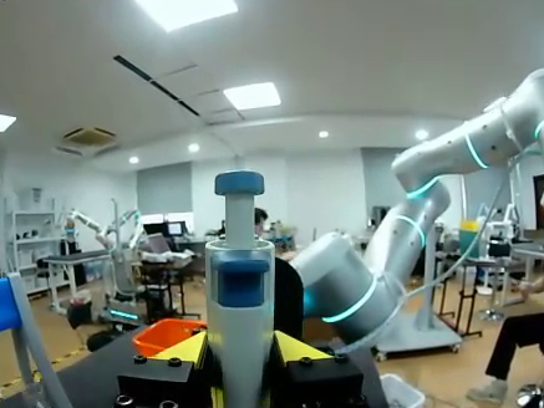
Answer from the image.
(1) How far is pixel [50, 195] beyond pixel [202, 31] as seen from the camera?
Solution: 1.81 meters
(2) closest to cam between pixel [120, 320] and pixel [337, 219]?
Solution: pixel [120, 320]
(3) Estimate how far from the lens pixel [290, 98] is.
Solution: 3.27 meters
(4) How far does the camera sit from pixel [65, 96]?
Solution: 2.10 meters
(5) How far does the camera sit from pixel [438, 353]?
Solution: 1.59 meters
